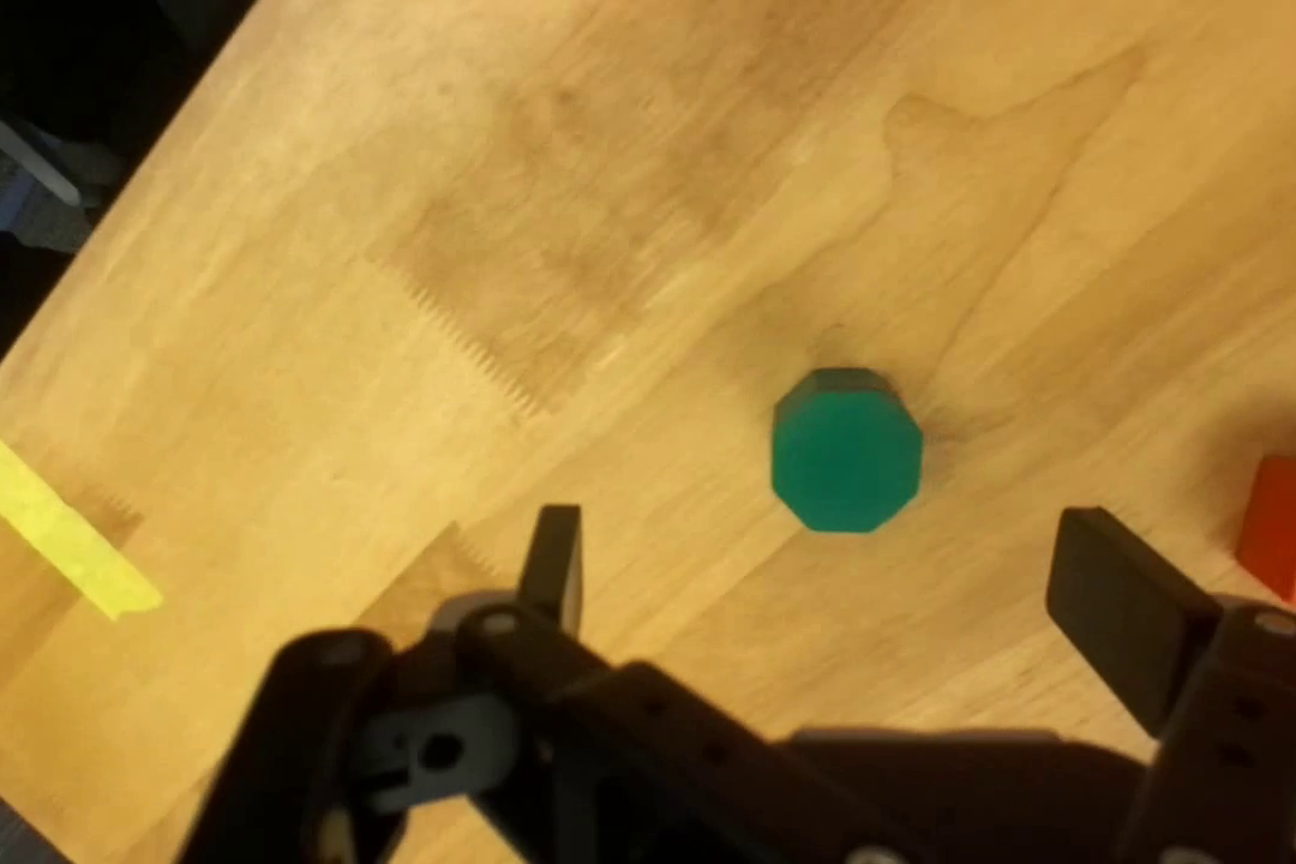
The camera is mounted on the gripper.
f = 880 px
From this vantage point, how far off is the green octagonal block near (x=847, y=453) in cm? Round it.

22 cm

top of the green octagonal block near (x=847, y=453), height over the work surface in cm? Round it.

4 cm

